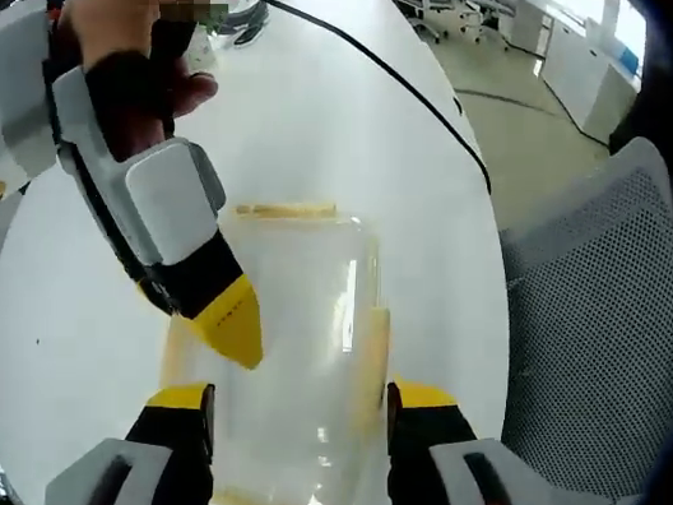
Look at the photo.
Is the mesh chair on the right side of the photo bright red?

No, it is grey.

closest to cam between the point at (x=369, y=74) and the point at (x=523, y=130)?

point at (x=369, y=74)

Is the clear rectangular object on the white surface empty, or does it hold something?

It appears empty.

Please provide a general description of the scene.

The view looks down on a white table on which a clear rectangular object with yellowish strips along its edges is resting. Yellow-tipped gripper fingers enter from the bottom, and another white and black device with a yellow tip reaches in from the upper left alongside a person's hand. A grey mesh chair stands to the right, with an office-like room in the background.

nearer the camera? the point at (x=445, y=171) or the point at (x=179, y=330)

point at (x=179, y=330)

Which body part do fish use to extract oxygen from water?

Fish use their gills to extract oxygen from water.

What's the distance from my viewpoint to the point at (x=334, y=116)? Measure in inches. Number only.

11.6

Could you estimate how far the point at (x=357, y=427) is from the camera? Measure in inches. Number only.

6.4

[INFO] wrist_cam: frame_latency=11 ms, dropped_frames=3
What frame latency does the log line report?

The log line reports a frame latency of 11 ms.

